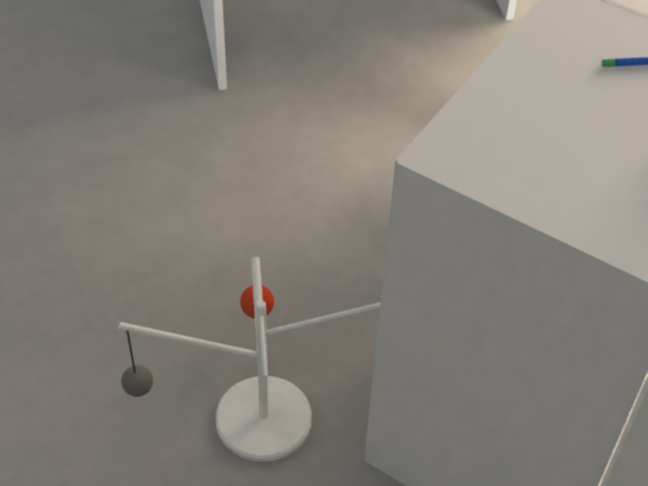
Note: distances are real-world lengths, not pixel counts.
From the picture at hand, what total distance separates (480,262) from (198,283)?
0.672 m

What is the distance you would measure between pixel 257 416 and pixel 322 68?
0.736 metres

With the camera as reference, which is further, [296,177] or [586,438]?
[296,177]

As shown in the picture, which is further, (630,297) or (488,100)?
(488,100)

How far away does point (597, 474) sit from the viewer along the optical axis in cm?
117.6

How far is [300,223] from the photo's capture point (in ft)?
5.666

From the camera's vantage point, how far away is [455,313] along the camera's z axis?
113.8 centimetres

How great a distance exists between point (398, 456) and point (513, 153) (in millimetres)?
502

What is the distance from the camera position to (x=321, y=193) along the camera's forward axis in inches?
69.74

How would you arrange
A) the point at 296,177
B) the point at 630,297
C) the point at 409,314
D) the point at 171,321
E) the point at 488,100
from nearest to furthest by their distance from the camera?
1. the point at 630,297
2. the point at 488,100
3. the point at 409,314
4. the point at 171,321
5. the point at 296,177

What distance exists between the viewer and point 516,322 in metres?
1.091

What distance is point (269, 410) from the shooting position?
58.56 inches

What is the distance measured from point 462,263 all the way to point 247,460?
1.687ft

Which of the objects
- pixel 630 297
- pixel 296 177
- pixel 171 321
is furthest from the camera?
pixel 296 177

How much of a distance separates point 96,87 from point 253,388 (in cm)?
69.0

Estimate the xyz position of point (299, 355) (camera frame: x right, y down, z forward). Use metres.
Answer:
(-0.035, 0.158, 1.564)

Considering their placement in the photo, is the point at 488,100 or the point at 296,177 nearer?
the point at 488,100

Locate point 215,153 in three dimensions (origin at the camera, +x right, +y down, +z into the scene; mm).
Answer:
(-179, -147, 1824)

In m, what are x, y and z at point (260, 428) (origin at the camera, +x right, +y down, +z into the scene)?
(-0.084, 0.245, 1.469)

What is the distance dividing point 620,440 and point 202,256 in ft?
2.492

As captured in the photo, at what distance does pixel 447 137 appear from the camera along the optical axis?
1065 millimetres

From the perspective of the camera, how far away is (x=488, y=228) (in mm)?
1025

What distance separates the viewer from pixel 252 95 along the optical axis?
1.919m
